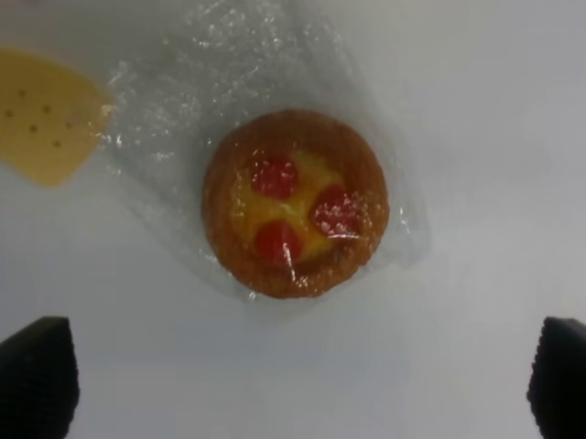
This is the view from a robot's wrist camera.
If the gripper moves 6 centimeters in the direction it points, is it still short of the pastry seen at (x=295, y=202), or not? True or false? true
